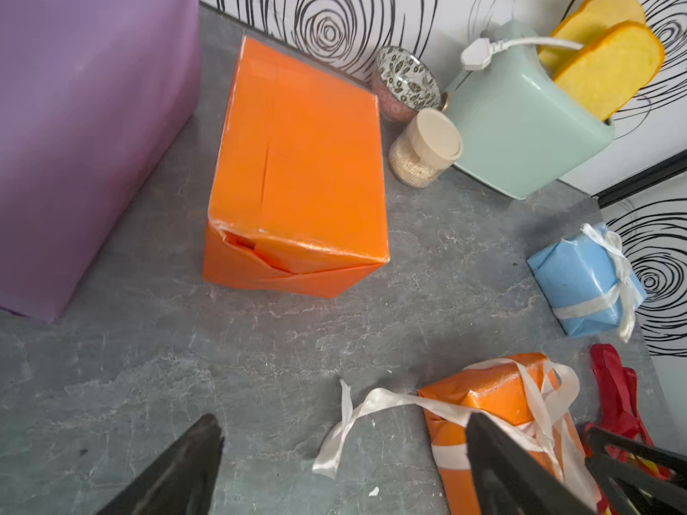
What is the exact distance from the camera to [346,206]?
23.6 cm

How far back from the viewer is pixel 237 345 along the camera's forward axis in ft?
0.875

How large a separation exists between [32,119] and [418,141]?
1.155ft

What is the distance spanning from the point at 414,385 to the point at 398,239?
17.3 cm

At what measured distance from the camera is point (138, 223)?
0.266m

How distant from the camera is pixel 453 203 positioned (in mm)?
474

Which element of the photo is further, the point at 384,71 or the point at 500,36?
the point at 384,71

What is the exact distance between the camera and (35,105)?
5.73 inches

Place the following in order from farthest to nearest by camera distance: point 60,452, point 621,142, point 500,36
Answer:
1. point 621,142
2. point 500,36
3. point 60,452

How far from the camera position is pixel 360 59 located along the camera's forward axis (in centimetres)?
49.1

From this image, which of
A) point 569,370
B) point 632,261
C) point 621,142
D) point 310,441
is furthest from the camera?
point 632,261

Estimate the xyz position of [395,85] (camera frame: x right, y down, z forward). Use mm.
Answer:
(86, -266, 484)

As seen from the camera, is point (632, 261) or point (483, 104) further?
point (632, 261)

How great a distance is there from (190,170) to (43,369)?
0.196 metres

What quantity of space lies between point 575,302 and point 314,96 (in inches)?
18.72

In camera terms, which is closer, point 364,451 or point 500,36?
point 364,451

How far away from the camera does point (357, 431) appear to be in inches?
11.32

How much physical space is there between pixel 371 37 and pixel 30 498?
23.76 inches

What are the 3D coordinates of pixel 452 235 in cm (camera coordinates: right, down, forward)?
(16.7, -3.1, 44.6)

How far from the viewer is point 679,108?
1.767 ft

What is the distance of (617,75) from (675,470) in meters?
0.408

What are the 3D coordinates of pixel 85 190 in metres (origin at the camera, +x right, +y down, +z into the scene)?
(-0.165, -0.040, 0.184)

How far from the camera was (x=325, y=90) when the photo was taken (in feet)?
0.891
